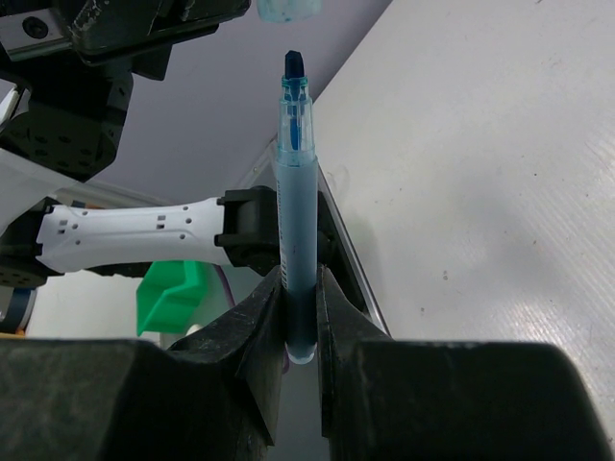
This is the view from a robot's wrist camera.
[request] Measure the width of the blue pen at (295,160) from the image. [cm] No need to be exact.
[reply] 1 cm
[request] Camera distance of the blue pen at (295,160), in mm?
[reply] 93 mm
